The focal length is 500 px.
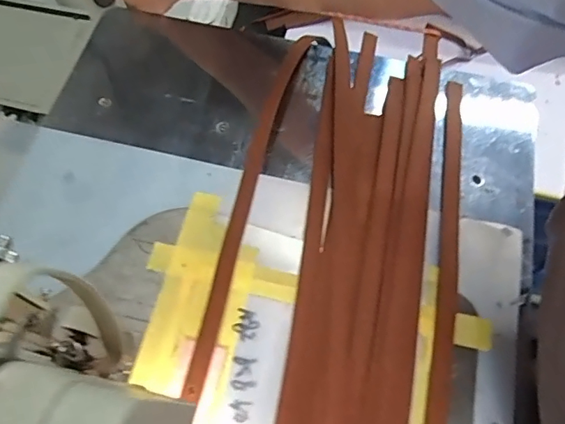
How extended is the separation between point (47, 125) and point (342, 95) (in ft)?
0.94

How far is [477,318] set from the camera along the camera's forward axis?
1.297ft

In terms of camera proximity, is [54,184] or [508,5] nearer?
[508,5]

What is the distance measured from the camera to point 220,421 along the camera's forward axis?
36.0 centimetres

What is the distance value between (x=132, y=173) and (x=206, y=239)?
0.10 m

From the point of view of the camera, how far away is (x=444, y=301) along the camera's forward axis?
1.314 ft

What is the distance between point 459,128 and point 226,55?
0.804ft

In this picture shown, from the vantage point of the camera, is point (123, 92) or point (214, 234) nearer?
point (214, 234)

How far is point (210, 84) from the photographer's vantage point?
0.50 metres

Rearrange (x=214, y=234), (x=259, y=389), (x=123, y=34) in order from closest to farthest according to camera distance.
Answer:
1. (x=259, y=389)
2. (x=214, y=234)
3. (x=123, y=34)

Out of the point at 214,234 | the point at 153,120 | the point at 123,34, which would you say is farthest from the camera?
the point at 123,34

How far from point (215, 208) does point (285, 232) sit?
0.07m

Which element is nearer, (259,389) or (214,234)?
(259,389)

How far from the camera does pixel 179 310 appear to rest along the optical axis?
394 millimetres

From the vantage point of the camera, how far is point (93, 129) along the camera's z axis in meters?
0.47

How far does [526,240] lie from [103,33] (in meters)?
0.46

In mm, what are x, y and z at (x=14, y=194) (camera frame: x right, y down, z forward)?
(-235, -16, 438)

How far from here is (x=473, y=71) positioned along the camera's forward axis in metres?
0.49

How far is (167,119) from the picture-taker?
47.4cm

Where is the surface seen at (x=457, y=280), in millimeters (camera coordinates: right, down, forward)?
(143, 56, 408)

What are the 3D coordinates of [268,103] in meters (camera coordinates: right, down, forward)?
(-0.014, -0.107, 0.490)

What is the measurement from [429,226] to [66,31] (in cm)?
43.0

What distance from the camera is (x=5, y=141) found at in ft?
1.49
